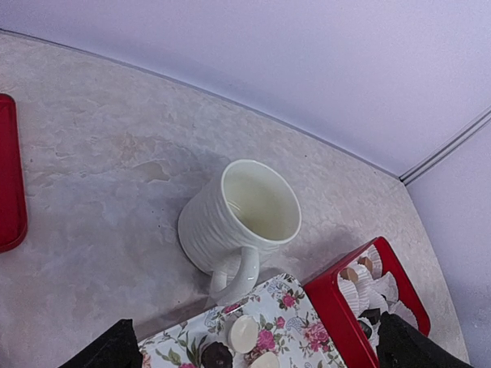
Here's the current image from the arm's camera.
Q1. Please report the distance between the lens and the red box at [322, 291].
A1. about 0.304 m

Q2. Please report the distance between the lens and the white mug at [218, 218].
A2. about 0.233 m

Q3. Please report the distance between the lens and the floral tray at [292, 331].
A3. about 0.291 m

Q4. How far is the floral tray at [292, 331] displaced sideways from the gripper fingers?
A4. right by 0.041 m

